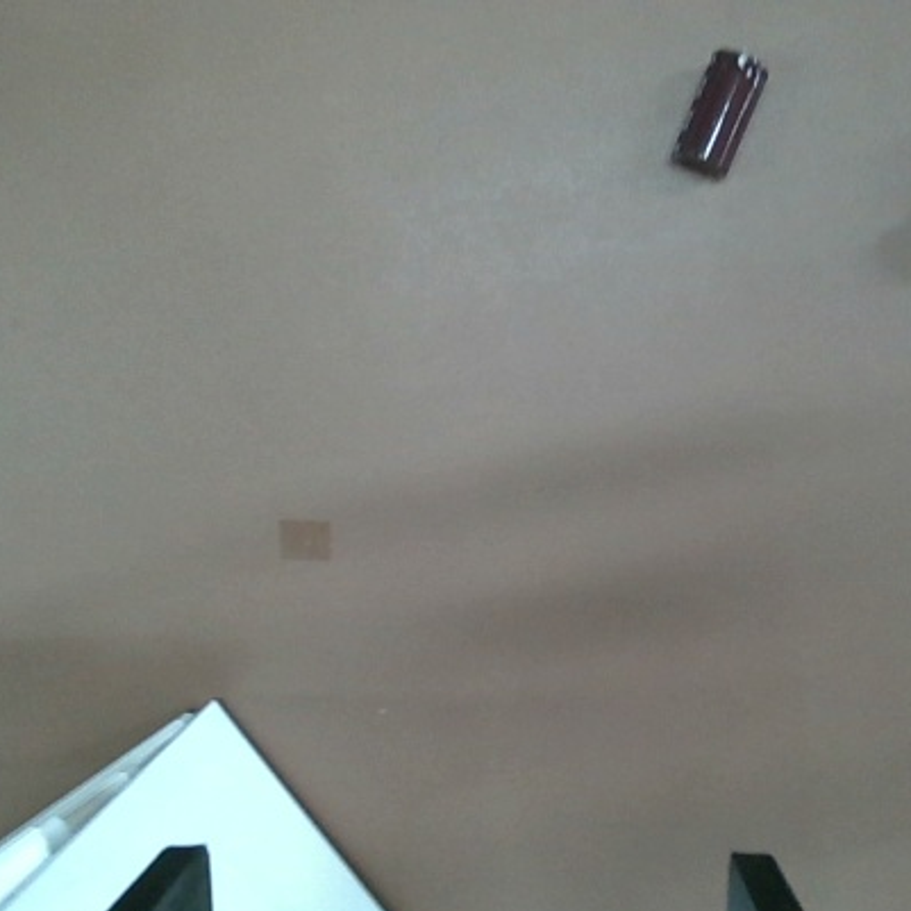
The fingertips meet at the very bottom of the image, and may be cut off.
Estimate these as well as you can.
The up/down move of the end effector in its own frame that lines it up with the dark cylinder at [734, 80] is 25.4 centimeters up.
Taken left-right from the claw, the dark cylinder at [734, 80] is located 11.0 centimeters to the right.
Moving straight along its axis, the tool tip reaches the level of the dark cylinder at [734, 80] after 28.7 centimeters.
